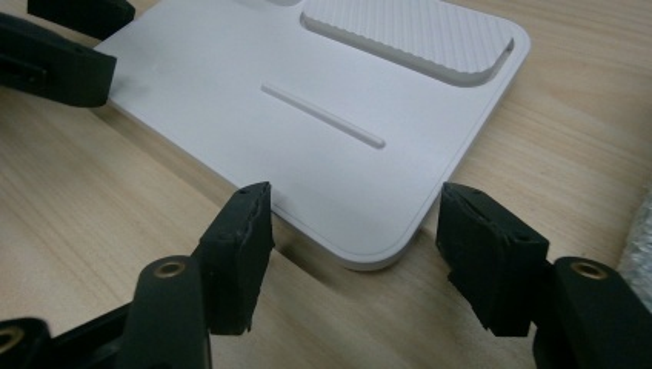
Q: Does this frame include the thin raised bar?
A: yes
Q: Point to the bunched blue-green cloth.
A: I'd need a view that shows the bunched blue-green cloth, and this one doesn't.
